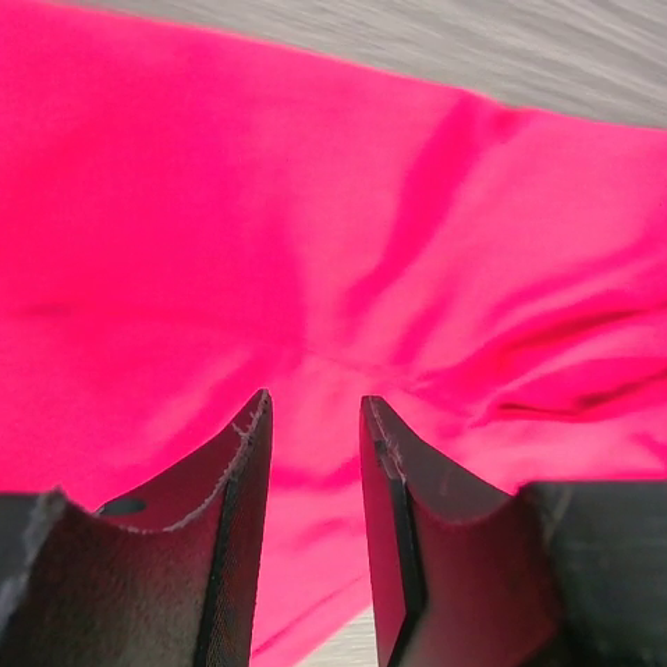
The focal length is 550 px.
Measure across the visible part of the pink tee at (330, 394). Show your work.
Real span ~ 24.8 cm
Endpoints: (330, 60), (330, 635)
Span in the image = 635 - 60 = 575 px
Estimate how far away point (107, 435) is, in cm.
19.8
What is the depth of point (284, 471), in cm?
22.9
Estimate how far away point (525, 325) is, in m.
0.251
